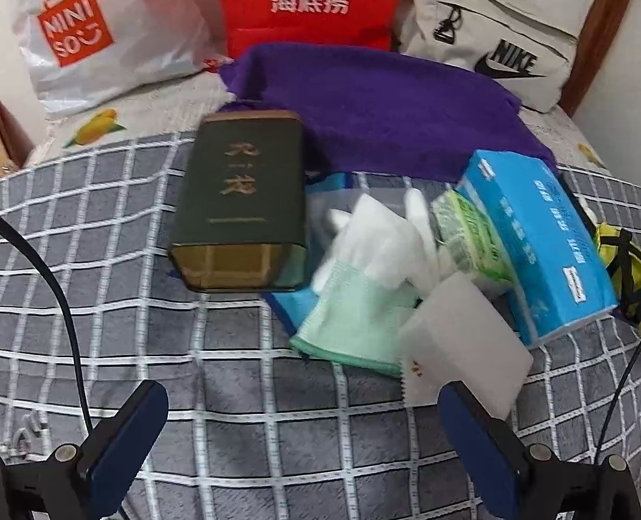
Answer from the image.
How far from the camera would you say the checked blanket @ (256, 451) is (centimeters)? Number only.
15.7
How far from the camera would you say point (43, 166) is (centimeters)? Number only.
23.3
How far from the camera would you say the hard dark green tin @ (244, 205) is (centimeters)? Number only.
17.2
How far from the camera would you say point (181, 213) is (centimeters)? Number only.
16.8
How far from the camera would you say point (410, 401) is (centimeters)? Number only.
17.1
